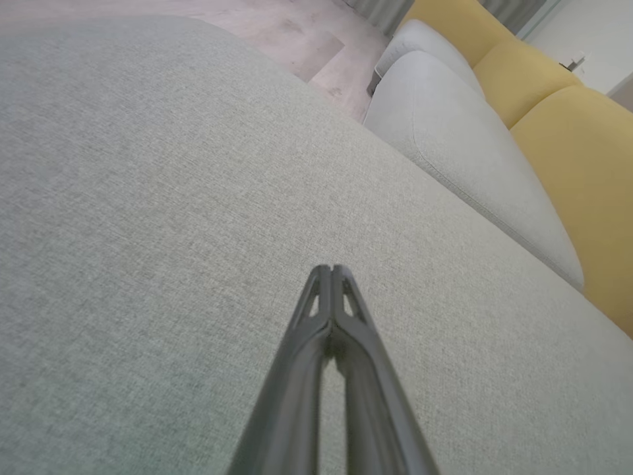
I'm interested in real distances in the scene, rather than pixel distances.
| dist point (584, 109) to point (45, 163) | 1519 mm |
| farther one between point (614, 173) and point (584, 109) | point (584, 109) |
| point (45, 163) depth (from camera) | 162 mm |
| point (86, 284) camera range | 139 mm |
